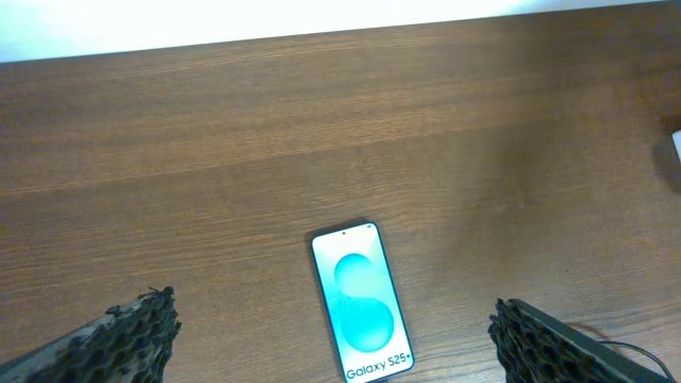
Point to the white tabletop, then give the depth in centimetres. not visible
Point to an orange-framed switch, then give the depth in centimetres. no orange-framed switch in view
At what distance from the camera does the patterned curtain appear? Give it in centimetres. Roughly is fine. not in the image
